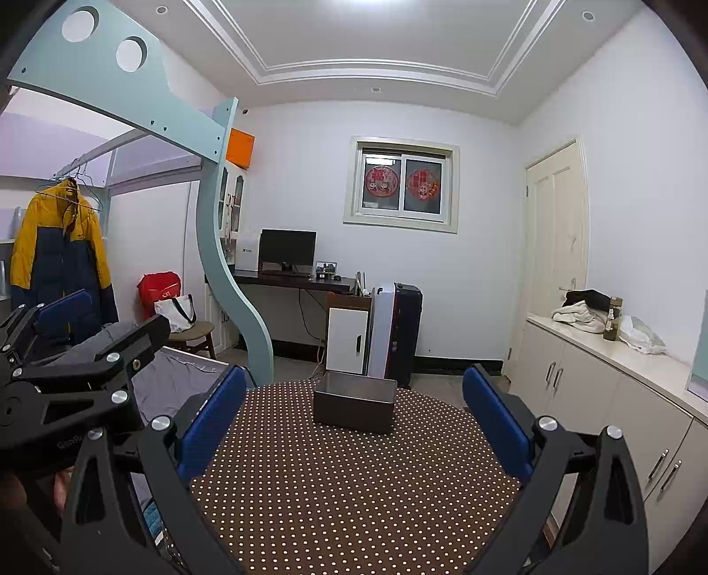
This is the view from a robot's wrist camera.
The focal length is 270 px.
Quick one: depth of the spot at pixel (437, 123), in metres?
2.194 m from the camera.
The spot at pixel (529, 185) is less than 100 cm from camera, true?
no
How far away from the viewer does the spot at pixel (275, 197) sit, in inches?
Roughly 94.4 in.
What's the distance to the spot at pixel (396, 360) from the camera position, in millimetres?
Around 1921 mm.
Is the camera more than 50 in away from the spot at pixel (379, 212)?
yes
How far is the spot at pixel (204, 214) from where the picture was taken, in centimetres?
The spot at pixel (204, 214) sits about 93.7 cm away.
